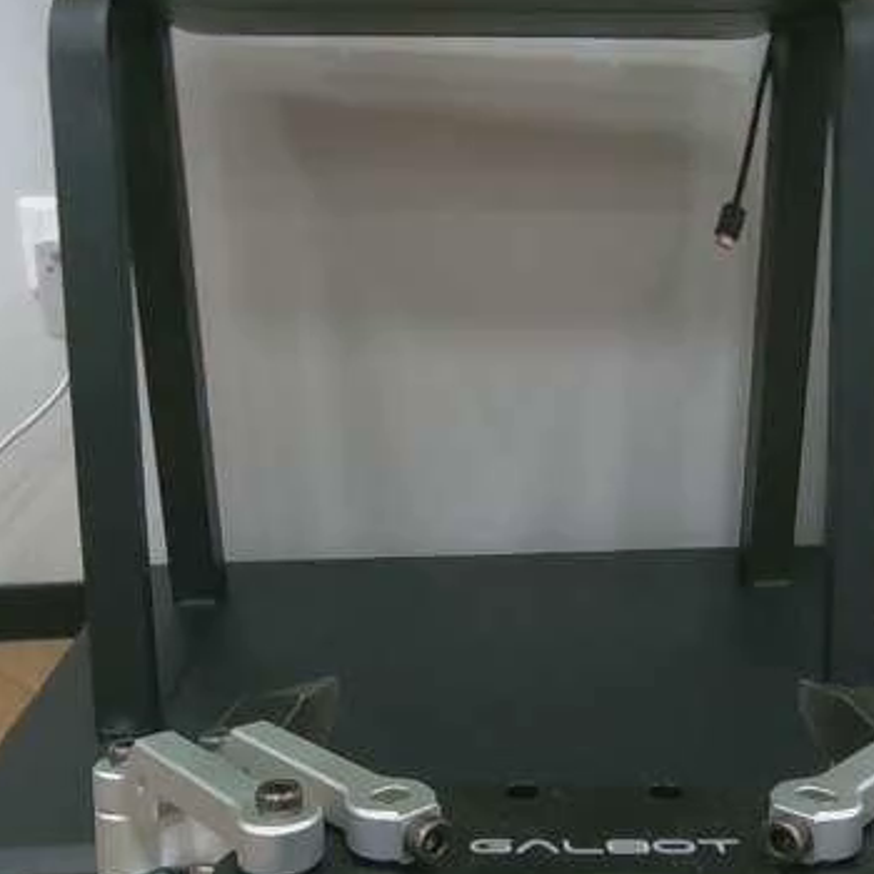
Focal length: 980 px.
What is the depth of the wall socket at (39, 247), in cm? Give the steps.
Physical size ≈ 12.5 cm
Edge pixels: (35, 195), (47, 334)
Size in pixels = √((47 − 35)² + (334 − 195)²) = 140 px
Depth = focal length × physical size / size in pixels = 980 × 12.5 / 140 = 87.5 cm
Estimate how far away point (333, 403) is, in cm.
96.3
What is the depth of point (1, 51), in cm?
82.9
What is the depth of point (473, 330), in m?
0.955
